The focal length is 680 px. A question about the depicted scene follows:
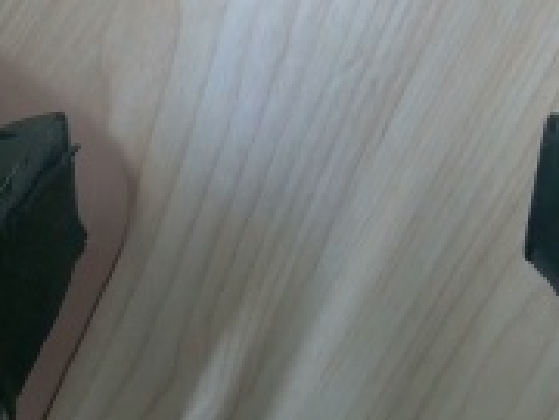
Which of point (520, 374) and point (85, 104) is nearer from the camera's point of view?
point (520, 374)

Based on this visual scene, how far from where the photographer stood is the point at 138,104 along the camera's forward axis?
182 mm

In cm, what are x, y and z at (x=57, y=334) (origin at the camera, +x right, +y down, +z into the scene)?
(-5.6, 3.1, 17.1)

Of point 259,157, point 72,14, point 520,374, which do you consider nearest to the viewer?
point 520,374

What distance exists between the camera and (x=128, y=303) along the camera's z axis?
17.3 cm

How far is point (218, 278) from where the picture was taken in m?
0.167

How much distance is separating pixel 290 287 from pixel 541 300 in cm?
5.6

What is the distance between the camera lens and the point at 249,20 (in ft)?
0.581

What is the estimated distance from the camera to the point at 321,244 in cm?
16.2

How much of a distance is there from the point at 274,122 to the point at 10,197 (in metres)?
0.098

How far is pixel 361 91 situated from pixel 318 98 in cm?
1.1

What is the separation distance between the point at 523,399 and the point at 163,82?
0.117m

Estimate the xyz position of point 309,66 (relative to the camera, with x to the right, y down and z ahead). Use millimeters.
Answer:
(7, -36, 170)

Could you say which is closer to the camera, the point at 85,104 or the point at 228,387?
the point at 228,387

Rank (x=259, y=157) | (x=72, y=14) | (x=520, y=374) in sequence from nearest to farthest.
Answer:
(x=520, y=374) → (x=259, y=157) → (x=72, y=14)

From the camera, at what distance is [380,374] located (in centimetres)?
15.4

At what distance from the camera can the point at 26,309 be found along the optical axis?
0.083m

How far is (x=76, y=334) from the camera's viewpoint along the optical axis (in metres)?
0.173

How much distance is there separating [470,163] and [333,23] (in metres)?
0.050

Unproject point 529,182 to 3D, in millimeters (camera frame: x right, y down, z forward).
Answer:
(56, -6, 152)

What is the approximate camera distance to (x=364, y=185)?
0.162 m

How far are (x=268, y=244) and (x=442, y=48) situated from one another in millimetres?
63

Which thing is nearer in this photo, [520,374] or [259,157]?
[520,374]
